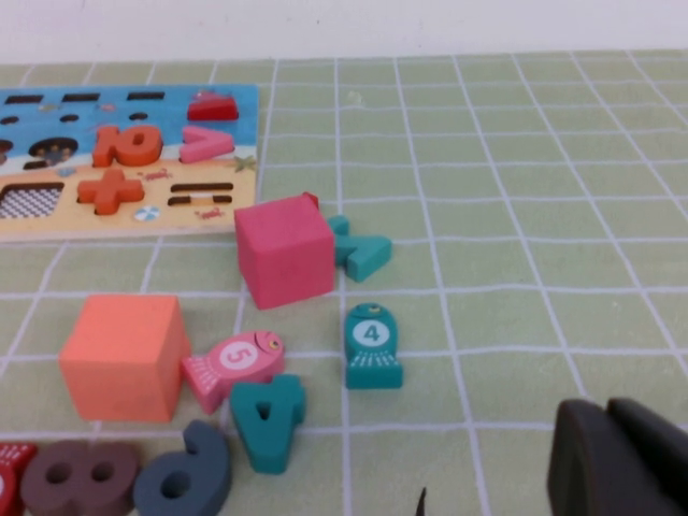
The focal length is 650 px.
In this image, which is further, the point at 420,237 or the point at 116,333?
the point at 420,237

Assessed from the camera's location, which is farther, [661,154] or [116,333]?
[661,154]

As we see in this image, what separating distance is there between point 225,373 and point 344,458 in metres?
0.058

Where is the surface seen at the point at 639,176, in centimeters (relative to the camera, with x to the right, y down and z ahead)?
(18.7, -5.5, 40.3)

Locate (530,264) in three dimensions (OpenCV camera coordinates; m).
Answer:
(0.100, 0.000, 0.335)

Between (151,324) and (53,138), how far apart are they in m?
0.232

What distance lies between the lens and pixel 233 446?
24.7 centimetres

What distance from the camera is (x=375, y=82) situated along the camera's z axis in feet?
1.671

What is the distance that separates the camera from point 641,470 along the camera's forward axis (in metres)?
0.088

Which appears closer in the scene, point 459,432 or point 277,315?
point 459,432

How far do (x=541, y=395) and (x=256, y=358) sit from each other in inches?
4.66

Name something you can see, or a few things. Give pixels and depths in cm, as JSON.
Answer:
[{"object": "orange cube", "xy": [122, 356], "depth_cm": 23.5}, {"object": "magenta cube", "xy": [285, 255], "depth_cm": 28.8}]

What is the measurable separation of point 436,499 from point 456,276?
12.5 centimetres

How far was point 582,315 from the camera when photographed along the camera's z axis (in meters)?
0.307

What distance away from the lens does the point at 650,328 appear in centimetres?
30.2

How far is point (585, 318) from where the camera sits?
1.002 ft

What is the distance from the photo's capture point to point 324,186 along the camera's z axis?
0.391 metres

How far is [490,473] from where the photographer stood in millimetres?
240
